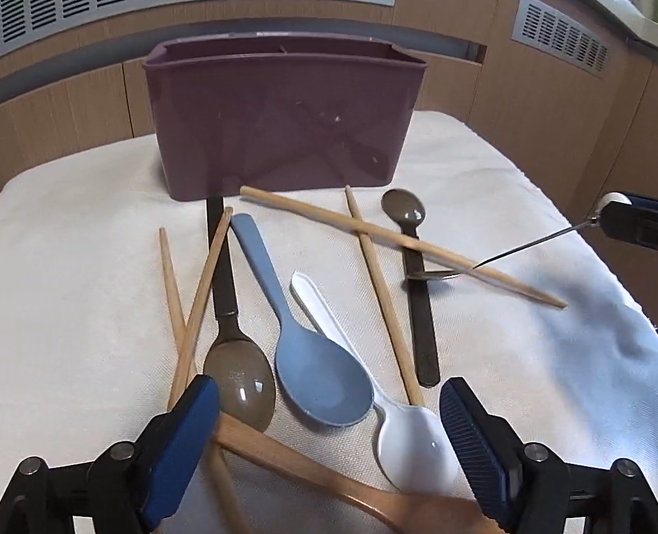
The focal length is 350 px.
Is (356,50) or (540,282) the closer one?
(540,282)

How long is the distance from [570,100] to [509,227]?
1.524ft

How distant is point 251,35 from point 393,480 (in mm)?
299

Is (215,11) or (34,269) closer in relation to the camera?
(34,269)

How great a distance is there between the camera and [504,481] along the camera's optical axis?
0.200 feet

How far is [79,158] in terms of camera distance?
289 mm

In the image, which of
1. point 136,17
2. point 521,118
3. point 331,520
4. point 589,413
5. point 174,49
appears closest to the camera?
point 331,520

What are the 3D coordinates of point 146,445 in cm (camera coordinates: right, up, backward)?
(-4.5, -4.4, -7.0)

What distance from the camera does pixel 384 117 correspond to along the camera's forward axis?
0.229 meters

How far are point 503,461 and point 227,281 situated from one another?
0.161 meters

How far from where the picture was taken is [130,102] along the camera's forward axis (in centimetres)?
29.8

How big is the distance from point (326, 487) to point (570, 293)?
0.206 metres

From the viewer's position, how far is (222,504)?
0.356ft

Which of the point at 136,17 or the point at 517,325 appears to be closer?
the point at 517,325

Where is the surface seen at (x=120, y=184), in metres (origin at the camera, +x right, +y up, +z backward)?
(-0.174, 0.071, -0.251)

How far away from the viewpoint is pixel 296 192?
0.256 meters

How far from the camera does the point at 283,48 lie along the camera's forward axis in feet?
0.779

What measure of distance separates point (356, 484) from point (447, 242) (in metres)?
0.170

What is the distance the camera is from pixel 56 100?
25.5 centimetres

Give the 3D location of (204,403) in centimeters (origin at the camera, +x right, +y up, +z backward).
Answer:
(-3.8, -4.2, -9.7)

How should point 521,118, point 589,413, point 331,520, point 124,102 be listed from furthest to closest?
1. point 521,118
2. point 124,102
3. point 589,413
4. point 331,520

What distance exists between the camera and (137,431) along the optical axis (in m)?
0.125

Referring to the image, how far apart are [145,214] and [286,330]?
14.3cm
